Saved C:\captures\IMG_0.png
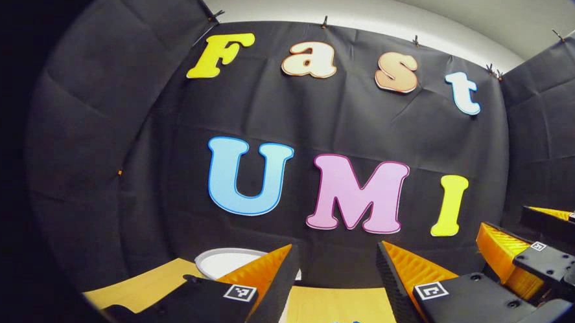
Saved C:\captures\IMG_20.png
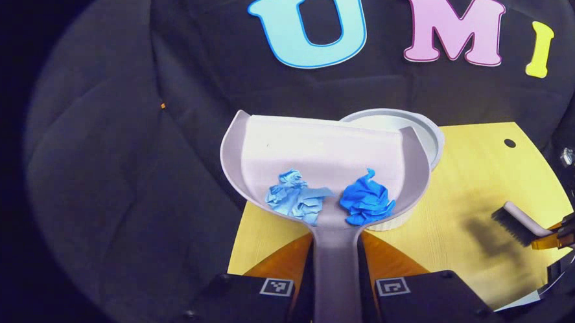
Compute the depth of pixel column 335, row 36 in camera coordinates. 16.5 inches.
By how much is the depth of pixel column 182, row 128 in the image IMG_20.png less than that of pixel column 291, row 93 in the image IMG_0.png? 4.3 inches.
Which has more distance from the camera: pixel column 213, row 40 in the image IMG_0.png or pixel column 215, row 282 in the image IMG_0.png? Pixel column 213, row 40 in the image IMG_0.png.
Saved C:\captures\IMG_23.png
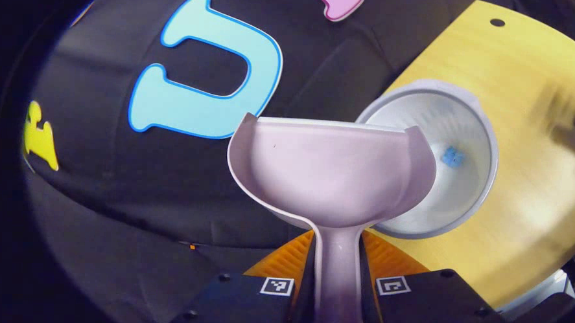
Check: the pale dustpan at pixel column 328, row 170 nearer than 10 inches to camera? Yep.
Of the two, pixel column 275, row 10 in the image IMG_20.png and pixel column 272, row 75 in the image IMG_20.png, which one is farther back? Pixel column 272, row 75 in the image IMG_20.png.
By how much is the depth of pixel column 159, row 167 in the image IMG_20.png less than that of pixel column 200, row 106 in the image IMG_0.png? 6.9 inches.
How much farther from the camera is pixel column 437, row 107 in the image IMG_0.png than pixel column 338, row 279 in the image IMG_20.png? 21.3 inches.
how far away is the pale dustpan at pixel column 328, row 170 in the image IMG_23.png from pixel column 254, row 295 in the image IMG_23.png 5.2 inches.
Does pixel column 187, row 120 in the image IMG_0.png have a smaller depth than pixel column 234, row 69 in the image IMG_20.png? Nope.
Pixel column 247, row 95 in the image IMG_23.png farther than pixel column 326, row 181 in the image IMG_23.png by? 8.7 inches.
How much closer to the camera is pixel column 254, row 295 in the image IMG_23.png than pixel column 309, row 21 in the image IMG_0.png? 27.9 inches.
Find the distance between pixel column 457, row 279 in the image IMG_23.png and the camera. 2.1 inches.
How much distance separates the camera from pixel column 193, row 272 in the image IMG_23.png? 18.2 inches.
